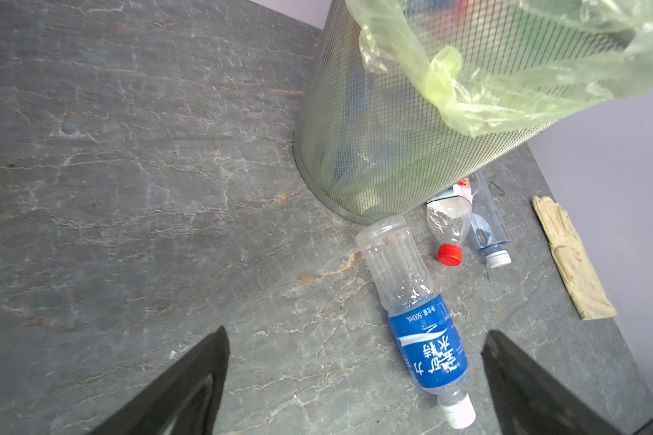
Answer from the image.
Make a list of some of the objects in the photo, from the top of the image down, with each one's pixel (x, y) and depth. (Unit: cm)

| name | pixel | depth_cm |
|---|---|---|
| plastic bottle | [450, 213] | 40.3 |
| plastic bottle | [488, 235] | 42.1 |
| beige glove | [579, 277] | 53.3 |
| plastic bottle | [428, 340] | 26.1 |

